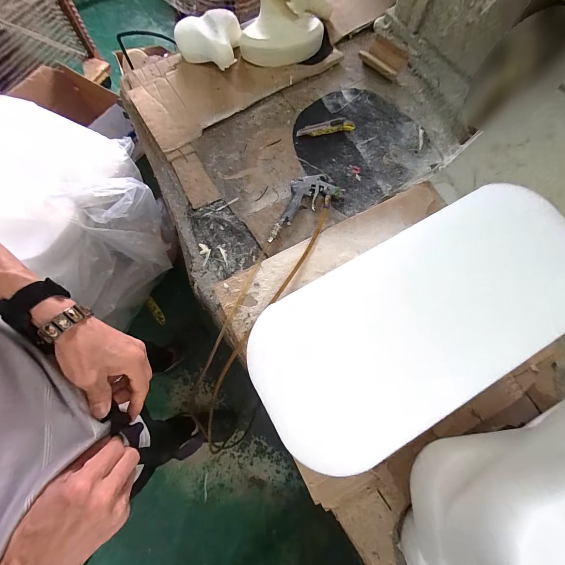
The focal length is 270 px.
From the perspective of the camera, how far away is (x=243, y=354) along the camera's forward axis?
2.006 ft

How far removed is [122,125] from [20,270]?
1.461 metres

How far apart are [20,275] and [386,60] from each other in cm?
103.8

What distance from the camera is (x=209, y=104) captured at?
758 mm

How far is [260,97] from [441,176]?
0.553 m

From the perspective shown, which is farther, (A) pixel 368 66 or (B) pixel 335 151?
(A) pixel 368 66

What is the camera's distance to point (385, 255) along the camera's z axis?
13.64 inches

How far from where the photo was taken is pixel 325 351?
1.075ft

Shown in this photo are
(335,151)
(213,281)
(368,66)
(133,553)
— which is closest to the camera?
(213,281)

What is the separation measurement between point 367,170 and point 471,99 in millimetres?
374

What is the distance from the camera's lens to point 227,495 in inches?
46.14

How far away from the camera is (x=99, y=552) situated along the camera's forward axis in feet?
3.462

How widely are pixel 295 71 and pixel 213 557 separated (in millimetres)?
1788

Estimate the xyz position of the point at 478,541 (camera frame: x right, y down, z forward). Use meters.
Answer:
(0.234, 0.309, 0.324)

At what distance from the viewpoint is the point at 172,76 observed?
812 mm

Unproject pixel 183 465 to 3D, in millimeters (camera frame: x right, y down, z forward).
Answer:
(-425, 791, 1173)

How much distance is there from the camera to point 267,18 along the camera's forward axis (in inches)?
29.77

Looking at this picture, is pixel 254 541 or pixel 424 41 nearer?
pixel 424 41

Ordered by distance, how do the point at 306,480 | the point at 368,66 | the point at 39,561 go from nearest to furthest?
the point at 39,561 < the point at 306,480 < the point at 368,66

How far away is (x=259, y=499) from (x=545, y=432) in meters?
1.171

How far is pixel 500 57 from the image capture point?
0.706 metres

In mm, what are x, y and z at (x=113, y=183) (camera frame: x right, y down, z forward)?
(-423, -247, 682)

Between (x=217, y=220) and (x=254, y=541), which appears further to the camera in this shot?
(x=254, y=541)
